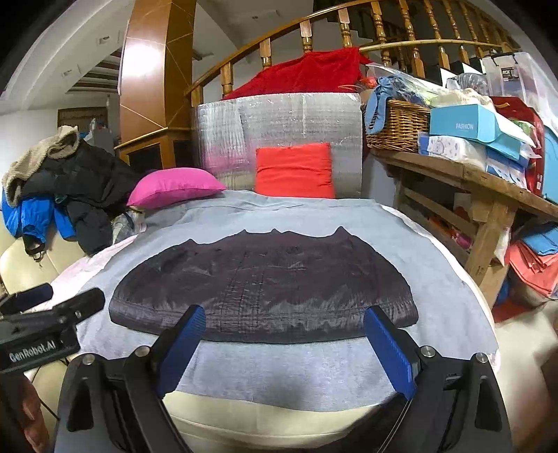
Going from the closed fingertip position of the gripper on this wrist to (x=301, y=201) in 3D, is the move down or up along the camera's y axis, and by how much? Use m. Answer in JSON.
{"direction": "up", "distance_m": 0.204}

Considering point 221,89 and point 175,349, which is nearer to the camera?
point 175,349

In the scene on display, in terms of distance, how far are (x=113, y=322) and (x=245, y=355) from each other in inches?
10.28

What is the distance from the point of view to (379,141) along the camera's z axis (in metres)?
0.773

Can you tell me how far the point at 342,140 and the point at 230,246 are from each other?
882mm

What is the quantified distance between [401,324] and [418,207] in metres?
1.008

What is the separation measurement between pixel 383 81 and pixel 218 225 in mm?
856

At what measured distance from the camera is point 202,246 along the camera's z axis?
504 mm

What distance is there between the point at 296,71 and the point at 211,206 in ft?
2.839

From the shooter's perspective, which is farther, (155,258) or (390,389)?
(155,258)

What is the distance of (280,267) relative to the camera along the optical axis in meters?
0.377

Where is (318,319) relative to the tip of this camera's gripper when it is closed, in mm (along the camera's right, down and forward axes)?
(50, 66, 144)

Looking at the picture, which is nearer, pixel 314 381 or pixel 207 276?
pixel 314 381

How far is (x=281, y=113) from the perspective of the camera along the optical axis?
995mm

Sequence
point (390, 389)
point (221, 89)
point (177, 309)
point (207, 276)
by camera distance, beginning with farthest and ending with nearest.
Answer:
point (221, 89), point (207, 276), point (177, 309), point (390, 389)

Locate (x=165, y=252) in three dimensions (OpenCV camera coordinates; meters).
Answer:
(-0.280, 0.022, 0.472)

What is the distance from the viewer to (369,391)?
0.209m

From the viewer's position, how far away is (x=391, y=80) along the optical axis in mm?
563

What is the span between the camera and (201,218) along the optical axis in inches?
30.53

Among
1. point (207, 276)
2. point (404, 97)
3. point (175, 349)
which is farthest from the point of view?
point (404, 97)

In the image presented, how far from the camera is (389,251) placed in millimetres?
498

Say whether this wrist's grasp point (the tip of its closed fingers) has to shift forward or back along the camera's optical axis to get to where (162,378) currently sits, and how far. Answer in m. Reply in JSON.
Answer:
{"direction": "back", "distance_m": 0.070}

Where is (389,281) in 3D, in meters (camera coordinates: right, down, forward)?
(0.169, 0.059, 0.301)

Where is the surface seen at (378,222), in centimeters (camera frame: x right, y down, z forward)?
(32.7, -7.0, 66.3)

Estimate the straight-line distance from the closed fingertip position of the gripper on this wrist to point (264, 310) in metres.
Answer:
0.165

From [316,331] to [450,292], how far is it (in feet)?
1.030

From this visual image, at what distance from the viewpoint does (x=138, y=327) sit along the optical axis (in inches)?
10.96
